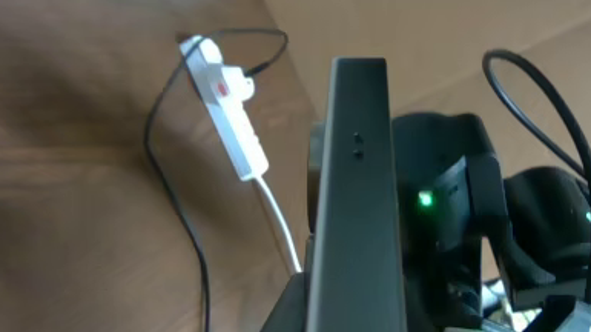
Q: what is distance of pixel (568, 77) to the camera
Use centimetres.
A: 89.5 cm
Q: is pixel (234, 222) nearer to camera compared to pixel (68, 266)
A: no
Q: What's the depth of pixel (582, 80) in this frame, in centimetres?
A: 88.7 cm
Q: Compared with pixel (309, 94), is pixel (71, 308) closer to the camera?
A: yes
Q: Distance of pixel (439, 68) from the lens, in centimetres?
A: 97.5 cm
